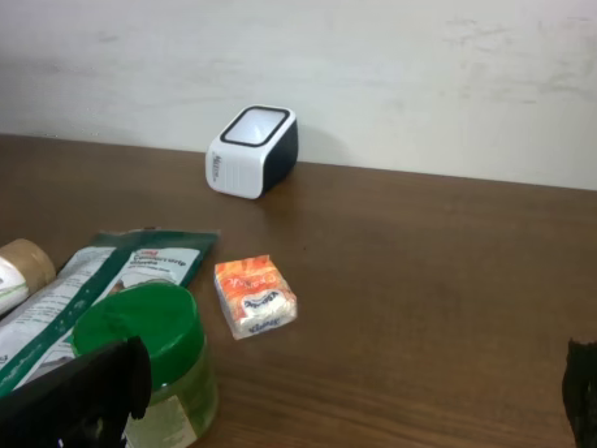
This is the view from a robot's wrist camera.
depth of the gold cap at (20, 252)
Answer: Maybe 35.8 cm.
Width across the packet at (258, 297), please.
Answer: Close to 5.4 cm.
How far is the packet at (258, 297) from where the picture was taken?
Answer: About 33.7 cm.
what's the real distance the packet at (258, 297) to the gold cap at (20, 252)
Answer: About 21.3 cm apart.
